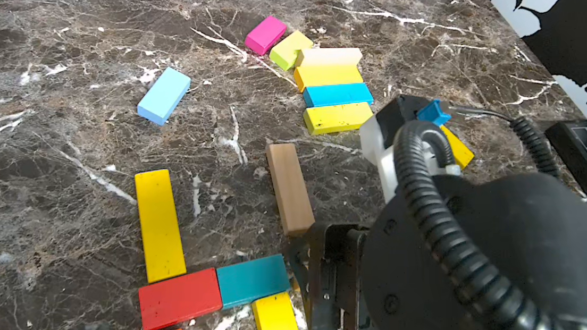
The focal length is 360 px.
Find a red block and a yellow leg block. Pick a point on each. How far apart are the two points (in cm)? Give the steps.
Red block: at (183, 297), depth ~ 27.9 cm
Yellow leg block: at (342, 118), depth ~ 43.1 cm
Offset in the image plane ~ 20.5 cm
Depth offset = 43.1 - 27.9 = 15.2 cm
Straight-line distance = sqrt(offset in the image plane**2 + depth offset**2) = sqrt(20.5**2 + 15.2**2) = 25.5 cm
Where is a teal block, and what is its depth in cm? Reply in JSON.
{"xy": [250, 281], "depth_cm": 30.0}
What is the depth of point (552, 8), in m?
0.720
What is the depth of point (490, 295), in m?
0.083
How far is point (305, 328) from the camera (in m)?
0.308
